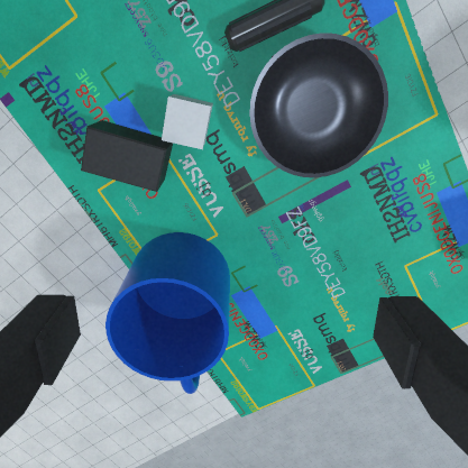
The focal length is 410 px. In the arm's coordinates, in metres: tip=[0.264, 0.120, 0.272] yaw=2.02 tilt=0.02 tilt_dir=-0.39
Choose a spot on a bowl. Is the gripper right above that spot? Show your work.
Bowl: at (319, 104)
Spot straight below the gripper: (231, 143)
Offset right in the picture ≈ 0.064 m
Offset up in the picture ≈ 0.028 m
Picture right, in the arm's axes = (cos(yaw), sin(yaw)) = (cos(2.02), sin(2.02)) = (-0.434, 0.901)
Picture up, in the arm's axes = (-sin(yaw), cos(yaw)) = (-0.901, -0.434)
Move = offset right × picture right + offset up × picture up = 0.064 × (-0.434, 0.901) + 0.028 × (-0.901, -0.434) = (-0.053, 0.046) m
New position = tip + move = (0.264, 0.120) + (-0.053, 0.046) = (0.211, 0.166) m
Length of the move = √((-0.053)² + 0.046²) = 0.070 m
Lined up (within 0.02 m)? 0.070 ≥ 0.02, so no
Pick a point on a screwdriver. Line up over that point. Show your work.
Screwdriver: at (277, 16)
Spot straight below the gripper: (231, 143)
Offset right in the picture ≈ 0.029 m
Offset up in the picture ≈ 0.083 m
Picture right, in the arm's axes = (cos(yaw), sin(yaw)) = (cos(2.02), sin(2.02)) = (-0.434, 0.901)
Picture up, in the arm's axes = (-sin(yaw), cos(yaw)) = (-0.901, -0.434)
Move = offset right × picture right + offset up × picture up = 0.029 × (-0.434, 0.901) + 0.083 × (-0.901, -0.434) = (-0.087, -0.010) m
New position = tip + move = (0.264, 0.120) + (-0.087, -0.010) = (0.177, 0.110) m
Length of the move = √((-0.087)² + (-0.010)²) = 0.088 m
Lined up before moving (within 0.02 m)? 0.088 ≥ 0.02, so no
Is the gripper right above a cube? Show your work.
Cube: at (186, 121)
Spot straight below the gripper: (231, 143)
Offset right in the picture ≈ -0.031 m
Offset up in the picture ≈ 0.019 m
Picture right, in the arm's axes = (cos(yaw), sin(yaw)) = (cos(2.02), sin(2.02)) = (-0.434, 0.901)
Picture up, in the arm's axes = (-sin(yaw), cos(yaw)) = (-0.901, -0.434)
Move = offset right × picture right + offset up × picture up = -0.031 × (-0.434, 0.901) + 0.019 × (-0.901, -0.434) = (-0.004, -0.036) m
New position = tip + move = (0.264, 0.120) + (-0.004, -0.036) = (0.260, 0.084) m
Length of the move = √((-0.004)² + (-0.036)²) = 0.036 m
Lined up (within 0.02 m)? 0.036 ≥ 0.02, so no
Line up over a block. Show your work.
Block: at (126, 155)
Spot straight below the gripper: (231, 143)
Offset right in the picture ≈ -0.072 m
Offset up in the picture ≈ -0.002 m
Picture right, in the arm's axes = (cos(yaw), sin(yaw)) = (cos(2.02), sin(2.02)) = (-0.434, 0.901)
Picture up, in the arm's axes = (-sin(yaw), cos(yaw)) = (-0.901, -0.434)
Move = offset right × picture right + offset up × picture up = -0.072 × (-0.434, 0.901) + (-0.002) × (-0.901, -0.434) = (0.033, -0.064) m
New position = tip + move = (0.264, 0.120) + (0.033, -0.064) = (0.297, 0.056) m
Length of the move = √(0.033² + (-0.064)²) = 0.072 m
Lined up before moving (within 0.02 m)? 0.072 ≥ 0.02, so no
